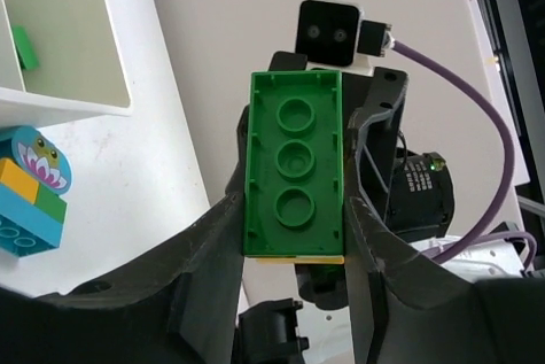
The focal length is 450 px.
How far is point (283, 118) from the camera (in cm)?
15.6
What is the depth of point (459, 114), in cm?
80.4
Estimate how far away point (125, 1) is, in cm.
63.4
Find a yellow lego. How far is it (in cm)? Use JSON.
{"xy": [1, 171], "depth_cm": 28.3}
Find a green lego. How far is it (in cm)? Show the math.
Location: (295, 123)
Endpoints: (247, 165), (342, 164)
Span in the image = √((342 - 247)² + (165 - 164)²) = 95 px
Physical span ≈ 3.1 cm
Depth = focal length · physical span / span in the image = 450 · 3.1 / 95 = 14.7 cm
